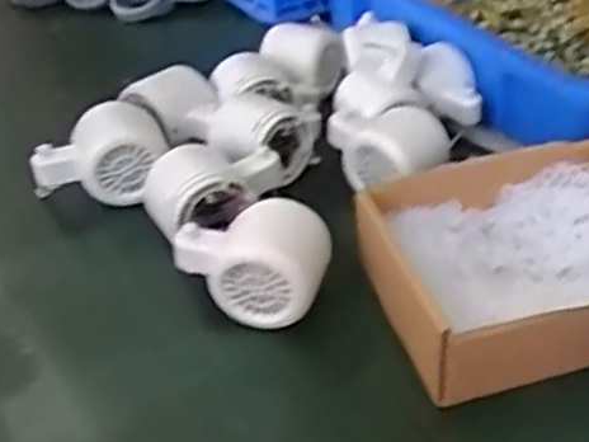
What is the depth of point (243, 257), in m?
0.416
